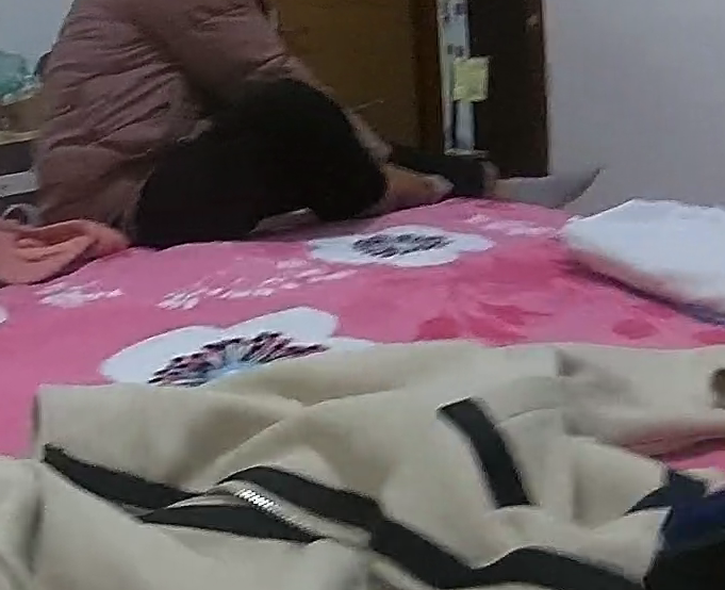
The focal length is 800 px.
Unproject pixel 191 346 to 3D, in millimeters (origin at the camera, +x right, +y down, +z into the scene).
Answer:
(-139, 40, 638)

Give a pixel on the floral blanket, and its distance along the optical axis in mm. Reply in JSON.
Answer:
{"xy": [352, 277], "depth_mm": 818}

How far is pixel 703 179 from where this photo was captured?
180.8 centimetres

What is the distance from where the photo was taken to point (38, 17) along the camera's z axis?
8.166 ft

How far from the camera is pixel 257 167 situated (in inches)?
42.20

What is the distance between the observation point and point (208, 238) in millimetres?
1096

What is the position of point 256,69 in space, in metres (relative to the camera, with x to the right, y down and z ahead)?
(-0.145, -0.324, 1.097)

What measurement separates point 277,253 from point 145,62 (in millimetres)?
392

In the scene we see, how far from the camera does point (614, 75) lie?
2028mm

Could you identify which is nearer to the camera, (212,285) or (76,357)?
(76,357)

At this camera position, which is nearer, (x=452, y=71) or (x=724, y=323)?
(x=724, y=323)

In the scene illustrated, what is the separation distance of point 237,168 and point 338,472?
31.54 inches

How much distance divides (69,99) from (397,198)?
52.4 cm

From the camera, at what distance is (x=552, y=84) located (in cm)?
228.7

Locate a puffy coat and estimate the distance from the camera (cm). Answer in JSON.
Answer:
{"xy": [172, 75], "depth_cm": 110.2}

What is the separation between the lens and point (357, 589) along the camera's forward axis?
0.222 m

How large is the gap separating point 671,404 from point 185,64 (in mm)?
876

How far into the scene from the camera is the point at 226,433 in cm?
38.2

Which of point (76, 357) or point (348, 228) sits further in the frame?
point (348, 228)

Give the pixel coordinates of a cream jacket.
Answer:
(258, 575)
